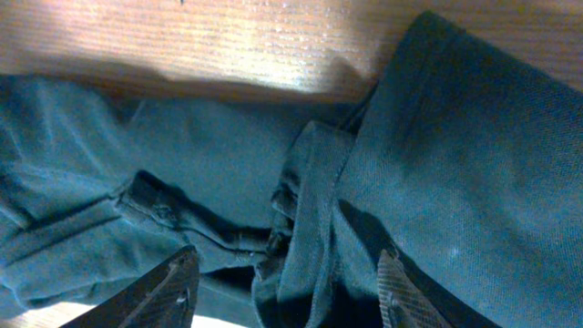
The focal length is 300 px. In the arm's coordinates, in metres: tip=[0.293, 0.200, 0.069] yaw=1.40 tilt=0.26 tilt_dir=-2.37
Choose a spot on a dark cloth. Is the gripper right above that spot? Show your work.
Dark cloth: pixel (290, 187)
Spot straight below the gripper: (306, 220)
Gap right in the picture ≈ -0.010 m
Gap up in the picture ≈ 0.010 m
Picture right, in the arm's axes = (cos(yaw), sin(yaw)) = (cos(1.40), sin(1.40)) = (0.170, 0.985)
Picture up, in the arm's axes = (-sin(yaw), cos(yaw)) = (-0.985, 0.170)
Move = gap right × picture right + gap up × picture up = -0.010 × (0.170, 0.985) + 0.010 × (-0.985, 0.170) = (-0.012, -0.008) m
Target = tip + move = (0.293, 0.200) + (-0.012, -0.008) = (0.281, 0.192) m
Distance to move = √((-0.012)² + (-0.008)²) = 0.014 m
Lined up (within 0.02 m)? 0.014 < 0.02, so yes
